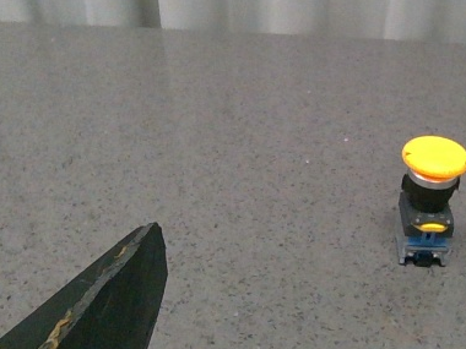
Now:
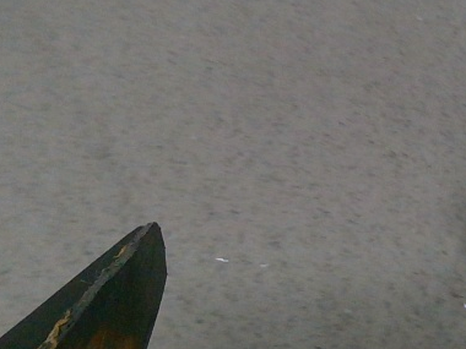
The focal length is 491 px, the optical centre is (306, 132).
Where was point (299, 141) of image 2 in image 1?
[363, 117]
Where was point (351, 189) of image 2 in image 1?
[399, 139]
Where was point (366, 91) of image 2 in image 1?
[409, 99]
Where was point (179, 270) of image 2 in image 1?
[281, 163]
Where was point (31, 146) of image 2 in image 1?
[177, 106]
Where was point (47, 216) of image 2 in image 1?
[189, 135]
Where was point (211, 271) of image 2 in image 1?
[303, 165]
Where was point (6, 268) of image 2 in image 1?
[163, 154]
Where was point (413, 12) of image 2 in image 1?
[444, 68]
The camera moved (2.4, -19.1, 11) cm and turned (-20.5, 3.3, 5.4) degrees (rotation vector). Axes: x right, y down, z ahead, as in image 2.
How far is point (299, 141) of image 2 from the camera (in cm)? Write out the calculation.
Same point in image 1: (363, 117)
Lens distortion: small
Without the rotation = (363, 117) rotated by (20.5, -3.3, -5.4) degrees = (327, -73)
Disparity in y = -73 - 141 = -214 px
Pixels from centre = -73 - 132 = -205 px
Depth = (focal length * move down - pixels from centre * move ahead) / disparity = (491 * (-19.1) - (-205) * 11) / (-214) = (-9378.1 - (-2255)) / (-214) = -7123.1 / (-214) = 33.3 cm
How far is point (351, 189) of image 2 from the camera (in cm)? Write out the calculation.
Same point in image 1: (399, 139)
Lens distortion: small
Without the rotation = (399, 139) rotated by (20.5, -3.3, -5.4) degrees = (366, -51)
Disparity in y = -51 - 189 = -240 px
Pixels from centre = -51 - 132 = -183 px
Depth = (focal length * move down - pixels from centre * move ahead) / disparity = (491 * (-19.1) - (-183) * 11) / (-240) = (-9378.1 - (-2013)) / (-240) = -7365.1 / (-240) = 30.7 cm
